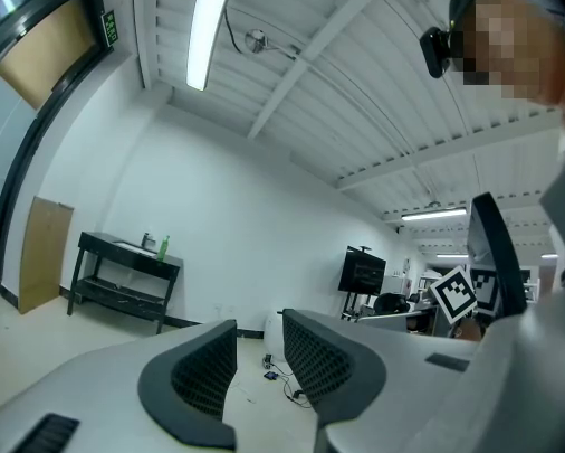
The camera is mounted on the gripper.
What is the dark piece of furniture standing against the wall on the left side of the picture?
It is a black table with a lower shelf.
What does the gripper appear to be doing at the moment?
Holding nothing, with its jaws open
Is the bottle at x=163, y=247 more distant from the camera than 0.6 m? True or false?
true
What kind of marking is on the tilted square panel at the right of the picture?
A black-and-white fiducial marker pattern
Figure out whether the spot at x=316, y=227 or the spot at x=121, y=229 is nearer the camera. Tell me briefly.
Going with the spot at x=121, y=229.
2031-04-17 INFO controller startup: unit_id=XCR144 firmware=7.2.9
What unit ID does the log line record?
XCR144
